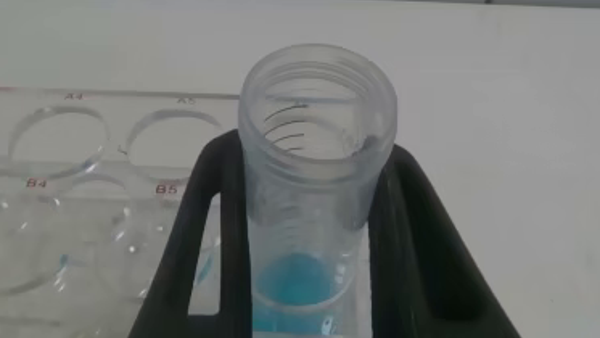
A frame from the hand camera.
### Checking: how far is the point at (x=573, y=31) from the point at (x=364, y=174) in centimetres?
Straight line: 28.7 centimetres.

### What distance separates the point at (x=79, y=10) from the point at (x=446, y=123) in centimetres?
About 23.5 centimetres, straight-line.

### The point at (x=536, y=187) vs the point at (x=364, y=174): how much deeper into the scene is the first in centimetres?
It's 14.0 centimetres deeper.

### Depth order question: does the point at (x=573, y=31) come after the point at (x=446, y=123) going away from the camera? True or false?
True

### So how far away from us is the point at (x=79, y=10) in this picture in centimetres?
Roughly 32.6 centimetres from the viewpoint.

### How far does the point at (x=578, y=89) lie from the point of view of this shot in centimetres?
Around 29.6 centimetres.

### Give me the range from the camera to the point at (x=232, y=36). Give it in centimetres.
31.4 centimetres.

### how far between the point at (x=578, y=89) and the point at (x=536, y=187)
Give it in centimetres.
Around 8.3 centimetres, point to point.

